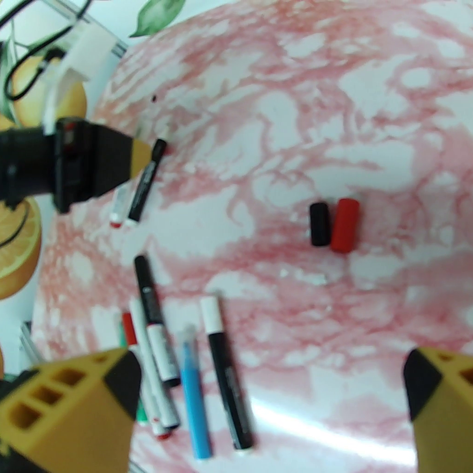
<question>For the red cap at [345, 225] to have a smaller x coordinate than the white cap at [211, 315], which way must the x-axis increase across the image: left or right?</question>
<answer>left</answer>
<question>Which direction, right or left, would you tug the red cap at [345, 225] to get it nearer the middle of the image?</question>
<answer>left</answer>
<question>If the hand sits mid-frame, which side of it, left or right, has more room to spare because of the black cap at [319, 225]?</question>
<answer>left</answer>
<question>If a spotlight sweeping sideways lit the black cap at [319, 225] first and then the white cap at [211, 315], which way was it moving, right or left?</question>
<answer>left</answer>
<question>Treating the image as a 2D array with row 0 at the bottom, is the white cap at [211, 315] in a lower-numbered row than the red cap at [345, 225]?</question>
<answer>yes</answer>
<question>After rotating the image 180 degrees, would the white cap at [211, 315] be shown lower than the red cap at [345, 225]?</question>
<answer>no</answer>
